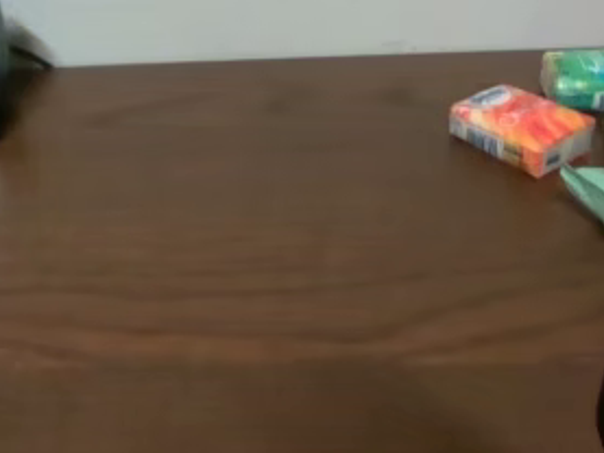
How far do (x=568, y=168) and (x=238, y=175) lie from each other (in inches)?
7.59

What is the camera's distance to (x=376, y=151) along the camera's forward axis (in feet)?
1.571

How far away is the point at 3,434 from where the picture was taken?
11.48 inches

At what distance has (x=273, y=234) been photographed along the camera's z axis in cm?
40.6

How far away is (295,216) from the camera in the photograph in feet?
1.372

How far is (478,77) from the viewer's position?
0.572 m

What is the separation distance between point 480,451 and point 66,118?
0.375 metres

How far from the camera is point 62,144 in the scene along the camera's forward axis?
48.7 cm

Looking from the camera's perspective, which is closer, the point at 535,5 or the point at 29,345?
the point at 29,345

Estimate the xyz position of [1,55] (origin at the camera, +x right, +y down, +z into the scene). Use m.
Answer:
(-0.236, -0.134, 0.523)

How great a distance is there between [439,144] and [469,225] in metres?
0.091

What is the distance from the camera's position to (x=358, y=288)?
1.213ft

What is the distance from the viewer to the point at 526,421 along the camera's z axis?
1.006 feet

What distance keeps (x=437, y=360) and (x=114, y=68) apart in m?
0.396

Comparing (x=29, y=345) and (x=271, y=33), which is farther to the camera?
(x=271, y=33)

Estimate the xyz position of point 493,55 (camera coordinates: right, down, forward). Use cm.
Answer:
(15.8, -14.4, 60.2)

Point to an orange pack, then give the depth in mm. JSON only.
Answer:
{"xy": [522, 127], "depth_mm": 443}

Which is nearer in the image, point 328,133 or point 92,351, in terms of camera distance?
point 92,351
